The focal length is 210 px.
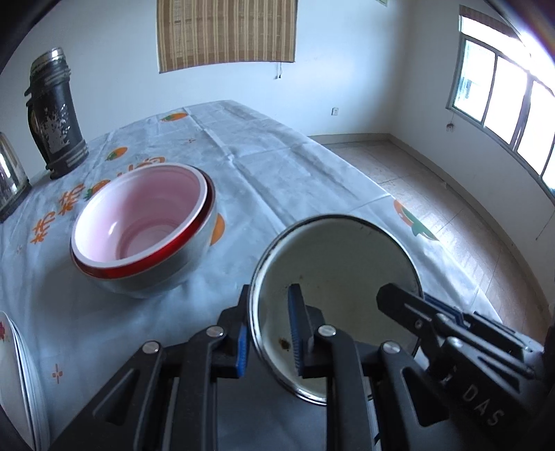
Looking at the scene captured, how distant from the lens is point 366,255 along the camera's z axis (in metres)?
0.130

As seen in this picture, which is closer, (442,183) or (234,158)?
(234,158)

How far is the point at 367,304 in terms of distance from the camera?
0.422 feet

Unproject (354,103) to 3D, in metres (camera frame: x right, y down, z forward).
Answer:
(1.018, -1.626, 2.069)

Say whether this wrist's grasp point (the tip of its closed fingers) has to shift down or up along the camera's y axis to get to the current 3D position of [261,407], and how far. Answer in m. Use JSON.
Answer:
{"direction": "down", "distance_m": 0.075}

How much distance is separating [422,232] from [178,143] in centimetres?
42.8

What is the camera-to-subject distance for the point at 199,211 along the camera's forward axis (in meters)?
0.129

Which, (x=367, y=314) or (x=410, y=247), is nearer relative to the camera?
(x=367, y=314)

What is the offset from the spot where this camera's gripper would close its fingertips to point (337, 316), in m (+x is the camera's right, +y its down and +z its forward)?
(0.046, 0.020, 0.004)

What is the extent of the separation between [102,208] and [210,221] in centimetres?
10.8

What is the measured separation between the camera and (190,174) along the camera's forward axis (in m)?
0.158

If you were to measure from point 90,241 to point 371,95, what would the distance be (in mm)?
3024

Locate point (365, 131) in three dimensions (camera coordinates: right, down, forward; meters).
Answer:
(1.301, -1.458, 2.460)

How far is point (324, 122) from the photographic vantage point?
210.8 centimetres

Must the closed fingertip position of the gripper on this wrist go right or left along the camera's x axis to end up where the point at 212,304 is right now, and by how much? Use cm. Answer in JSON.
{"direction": "left", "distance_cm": 4.5}

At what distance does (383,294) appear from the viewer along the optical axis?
0.367 ft

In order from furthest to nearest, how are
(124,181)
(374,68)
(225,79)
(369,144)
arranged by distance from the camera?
(369,144)
(374,68)
(225,79)
(124,181)

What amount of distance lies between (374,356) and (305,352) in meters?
0.027

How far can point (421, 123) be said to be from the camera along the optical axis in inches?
82.00

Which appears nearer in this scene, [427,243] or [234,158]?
[427,243]

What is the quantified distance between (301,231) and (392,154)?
9.988 feet

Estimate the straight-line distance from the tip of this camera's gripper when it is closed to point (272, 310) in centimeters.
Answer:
1.7

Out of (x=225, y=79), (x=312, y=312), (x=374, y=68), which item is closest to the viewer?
(x=312, y=312)

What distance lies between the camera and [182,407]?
4.0cm

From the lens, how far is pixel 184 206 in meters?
0.163

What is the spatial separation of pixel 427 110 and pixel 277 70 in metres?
2.110

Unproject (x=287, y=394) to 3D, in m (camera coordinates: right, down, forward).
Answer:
(0.011, 0.103, 0.111)
